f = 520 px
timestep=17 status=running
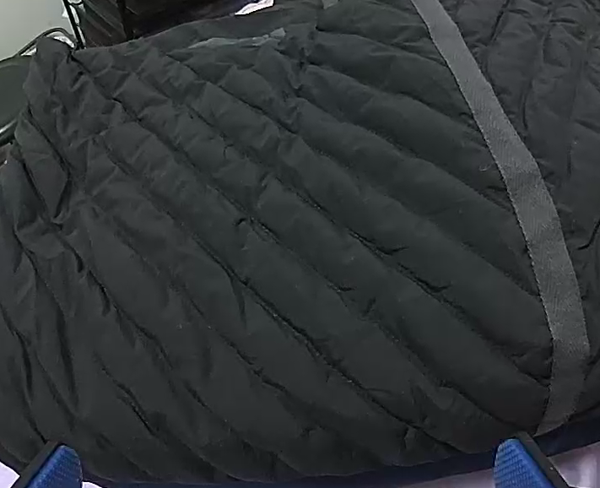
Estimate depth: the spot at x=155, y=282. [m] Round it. Roughly 0.21m.
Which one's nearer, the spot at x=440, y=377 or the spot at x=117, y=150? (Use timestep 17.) The spot at x=440, y=377.
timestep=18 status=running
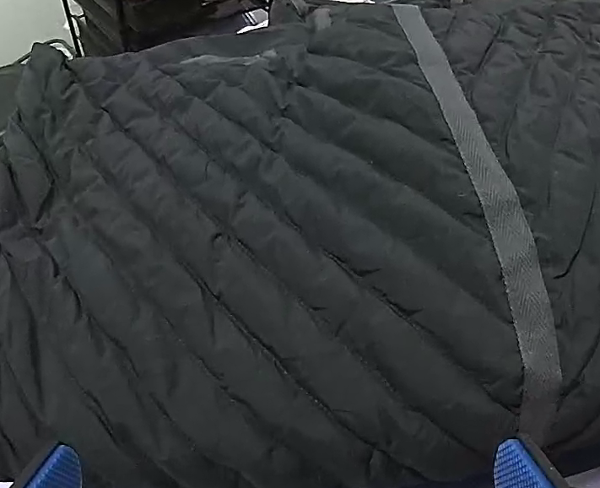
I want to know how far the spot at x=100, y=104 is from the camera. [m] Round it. Roughly 0.27m.
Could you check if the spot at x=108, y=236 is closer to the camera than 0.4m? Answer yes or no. Yes.
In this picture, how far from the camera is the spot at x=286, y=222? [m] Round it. Roughly 0.22m.
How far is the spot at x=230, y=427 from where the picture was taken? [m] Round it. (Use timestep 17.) Roughly 0.19m.
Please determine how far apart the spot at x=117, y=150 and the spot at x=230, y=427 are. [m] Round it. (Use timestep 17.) Roughly 0.15m.
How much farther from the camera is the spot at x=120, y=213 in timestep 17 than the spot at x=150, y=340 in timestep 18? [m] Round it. 0.03m.
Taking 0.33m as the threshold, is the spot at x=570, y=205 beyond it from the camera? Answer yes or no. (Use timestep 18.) No.
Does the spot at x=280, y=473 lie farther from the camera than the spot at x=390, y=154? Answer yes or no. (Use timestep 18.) No.
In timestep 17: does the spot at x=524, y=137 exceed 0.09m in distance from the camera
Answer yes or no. Yes.
